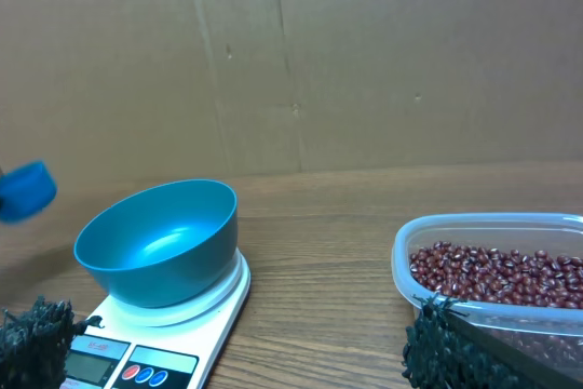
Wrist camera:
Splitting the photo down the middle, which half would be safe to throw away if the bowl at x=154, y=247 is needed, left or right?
right
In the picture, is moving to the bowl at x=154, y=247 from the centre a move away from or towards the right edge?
away from
